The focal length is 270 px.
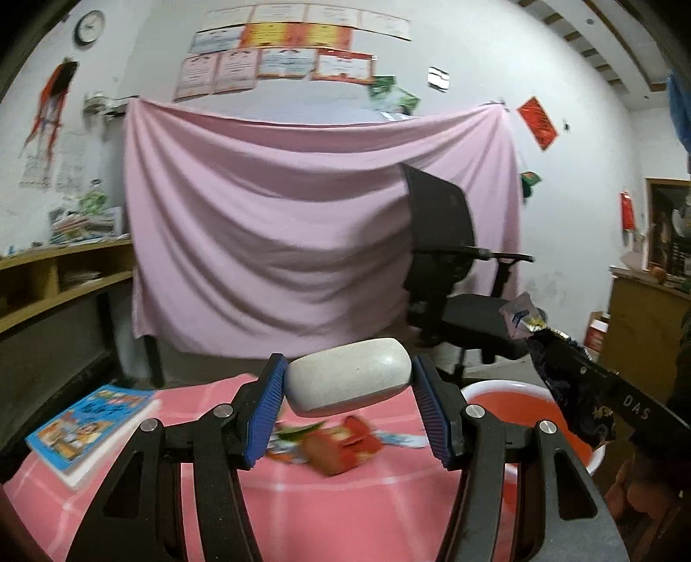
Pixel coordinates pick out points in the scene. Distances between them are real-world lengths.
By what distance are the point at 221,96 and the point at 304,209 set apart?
2.205 ft

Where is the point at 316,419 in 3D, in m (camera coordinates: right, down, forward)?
(-0.036, 0.154, 0.291)

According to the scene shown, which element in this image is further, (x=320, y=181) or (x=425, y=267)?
(x=320, y=181)

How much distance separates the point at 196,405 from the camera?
0.280 meters

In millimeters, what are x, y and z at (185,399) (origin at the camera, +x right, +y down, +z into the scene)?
(-221, 147, 291)

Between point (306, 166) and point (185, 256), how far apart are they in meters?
0.573

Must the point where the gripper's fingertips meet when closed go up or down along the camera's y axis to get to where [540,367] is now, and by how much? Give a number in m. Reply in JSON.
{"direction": "down", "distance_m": 0.023}

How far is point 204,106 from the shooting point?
0.817 m

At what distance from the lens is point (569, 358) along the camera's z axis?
0.134 meters

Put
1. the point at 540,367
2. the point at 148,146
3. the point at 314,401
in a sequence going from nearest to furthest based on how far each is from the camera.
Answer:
1. the point at 314,401
2. the point at 540,367
3. the point at 148,146

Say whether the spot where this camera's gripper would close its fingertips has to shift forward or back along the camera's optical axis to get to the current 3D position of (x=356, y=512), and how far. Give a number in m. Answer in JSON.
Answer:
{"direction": "forward", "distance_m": 0.031}

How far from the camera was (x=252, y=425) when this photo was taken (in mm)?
69

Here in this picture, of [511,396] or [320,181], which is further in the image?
[320,181]

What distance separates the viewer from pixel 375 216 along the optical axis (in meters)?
1.013

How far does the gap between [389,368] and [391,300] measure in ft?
3.251

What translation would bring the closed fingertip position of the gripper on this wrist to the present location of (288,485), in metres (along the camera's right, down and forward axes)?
(-0.052, 0.140, 0.057)

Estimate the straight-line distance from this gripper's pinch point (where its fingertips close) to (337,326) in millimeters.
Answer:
937

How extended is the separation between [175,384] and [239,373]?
363mm

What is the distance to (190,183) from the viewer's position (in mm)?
814

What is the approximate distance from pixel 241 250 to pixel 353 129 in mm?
646

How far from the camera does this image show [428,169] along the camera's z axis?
1.033m

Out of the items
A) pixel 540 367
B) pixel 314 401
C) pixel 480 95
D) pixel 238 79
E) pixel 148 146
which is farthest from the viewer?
pixel 480 95

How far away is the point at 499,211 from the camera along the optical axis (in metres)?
1.107

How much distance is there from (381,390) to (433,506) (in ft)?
0.559

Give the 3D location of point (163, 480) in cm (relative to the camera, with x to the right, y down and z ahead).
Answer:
(-4.9, 5.1, 4.4)

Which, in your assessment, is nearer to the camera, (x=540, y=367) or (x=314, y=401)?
(x=314, y=401)

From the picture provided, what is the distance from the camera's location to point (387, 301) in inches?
42.53
